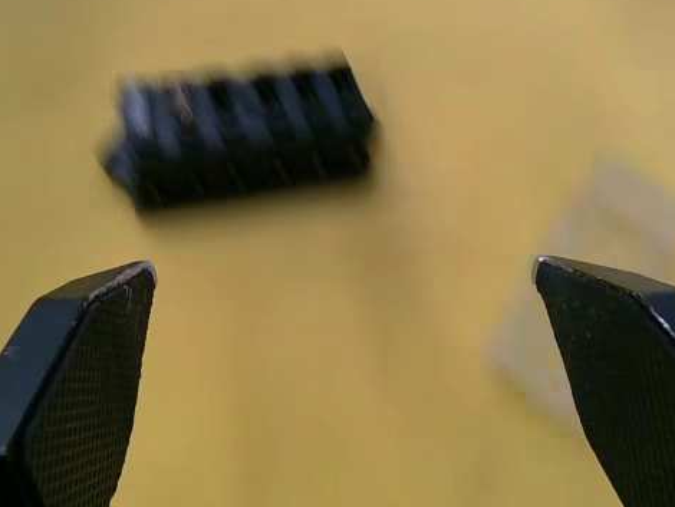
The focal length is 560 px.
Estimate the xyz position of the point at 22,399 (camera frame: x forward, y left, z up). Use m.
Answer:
(0.057, 0.033, -0.016)

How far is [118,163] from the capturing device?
0.196 meters

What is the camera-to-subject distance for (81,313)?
0.227 ft

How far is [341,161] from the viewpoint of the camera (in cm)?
20.7

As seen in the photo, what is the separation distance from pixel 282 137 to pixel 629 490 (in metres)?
0.147

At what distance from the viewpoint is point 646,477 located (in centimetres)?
7.7

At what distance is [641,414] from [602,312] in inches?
0.60

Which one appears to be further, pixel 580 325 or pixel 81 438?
pixel 580 325

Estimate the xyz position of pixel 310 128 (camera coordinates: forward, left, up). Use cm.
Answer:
(19.6, 0.9, 4.4)

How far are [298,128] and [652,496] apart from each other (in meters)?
0.151

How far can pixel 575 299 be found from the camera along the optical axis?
95 millimetres

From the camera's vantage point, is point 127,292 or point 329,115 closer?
point 127,292

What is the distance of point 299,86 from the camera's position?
0.670ft

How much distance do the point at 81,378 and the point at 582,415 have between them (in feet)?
0.250

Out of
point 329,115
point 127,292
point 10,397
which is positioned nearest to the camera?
point 10,397

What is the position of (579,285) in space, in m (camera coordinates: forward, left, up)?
(0.093, -0.039, -0.005)

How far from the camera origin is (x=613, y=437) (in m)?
0.084

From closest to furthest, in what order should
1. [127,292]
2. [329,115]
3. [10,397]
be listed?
1. [10,397]
2. [127,292]
3. [329,115]

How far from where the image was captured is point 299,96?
201 mm

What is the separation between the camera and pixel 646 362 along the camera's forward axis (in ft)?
0.247

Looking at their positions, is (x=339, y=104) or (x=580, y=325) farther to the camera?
(x=339, y=104)

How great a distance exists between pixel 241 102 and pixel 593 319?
5.68 inches
